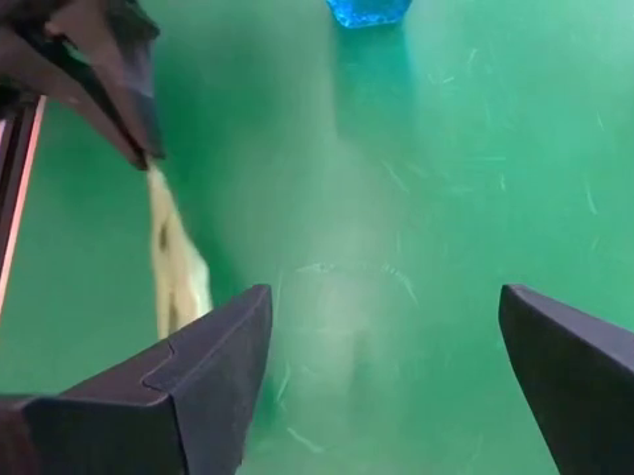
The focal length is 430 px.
Camera-to-surface at column 171, row 135 range (cm)? Answer: approx. 28.4 centimeters
Camera-to-surface at column 17, row 61 range (cm)? Answer: approx. 21.6 centimeters
Camera-to-surface at column 457, row 119 range (cm)? Answer: approx. 25.6 centimeters
Camera-to-surface at column 210, row 191 range (cm)? Answer: approx. 26.9 centimeters
Camera-to-surface at column 128, row 186 range (cm)? Answer: approx. 27.9 centimeters
Camera-to-surface at column 256, row 269 range (cm)? Answer: approx. 25.0 centimeters
How far into the scene is the surface at column 415, row 181, counting from the camera (cm)? Answer: approx. 24.9 centimeters
Work out how far the surface at column 457, row 119 is from the surface at column 128, row 186. Answer in cm. Answer: approx. 20.9 centimeters
